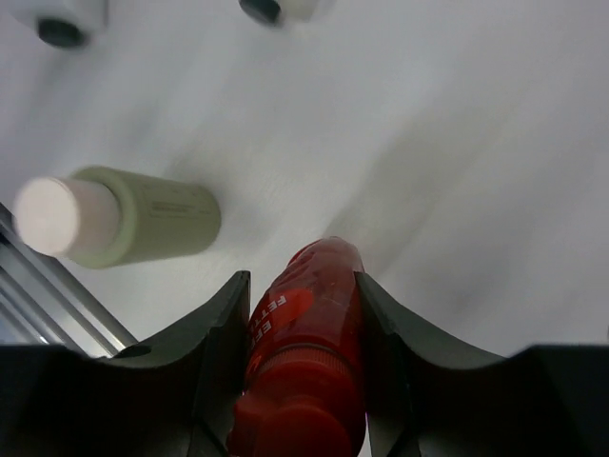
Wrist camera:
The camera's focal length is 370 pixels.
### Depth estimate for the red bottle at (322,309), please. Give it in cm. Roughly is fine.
about 11 cm

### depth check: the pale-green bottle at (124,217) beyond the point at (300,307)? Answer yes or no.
yes

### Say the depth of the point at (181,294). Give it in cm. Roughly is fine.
about 36 cm

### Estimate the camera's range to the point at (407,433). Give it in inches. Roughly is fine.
about 3 in

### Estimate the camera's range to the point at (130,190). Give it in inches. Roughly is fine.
about 9 in

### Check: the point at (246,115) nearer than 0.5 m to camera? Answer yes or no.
yes

